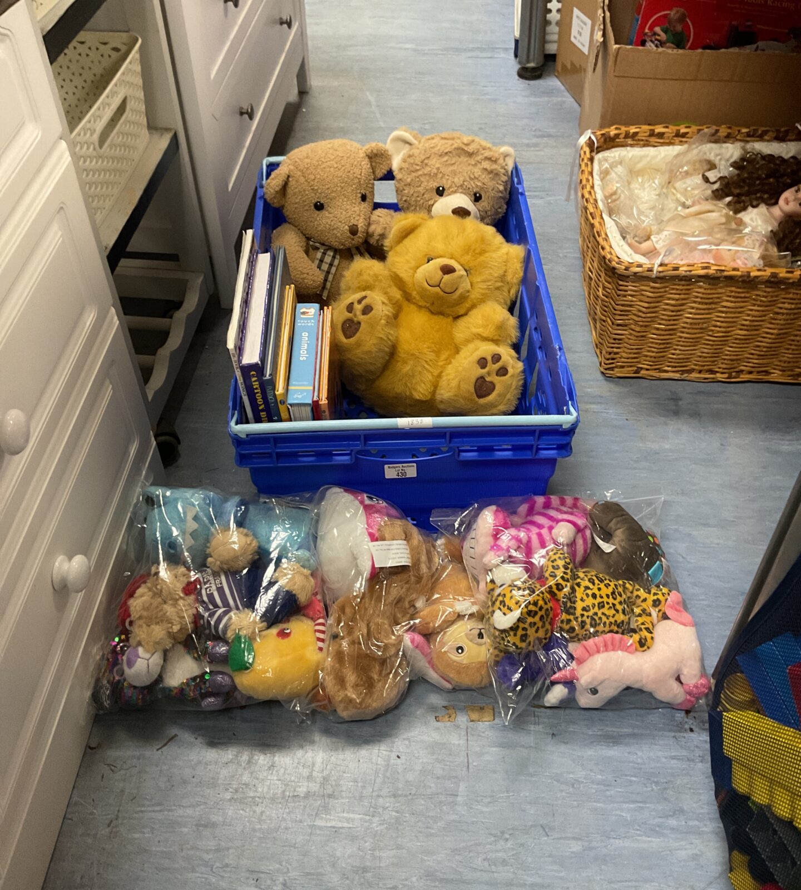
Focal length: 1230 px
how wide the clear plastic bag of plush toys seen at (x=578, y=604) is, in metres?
0.36 meters.
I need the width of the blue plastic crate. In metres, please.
0.39 meters.
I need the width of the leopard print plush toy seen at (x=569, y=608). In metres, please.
0.10 meters.
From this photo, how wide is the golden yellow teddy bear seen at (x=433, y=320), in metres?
0.25 meters.
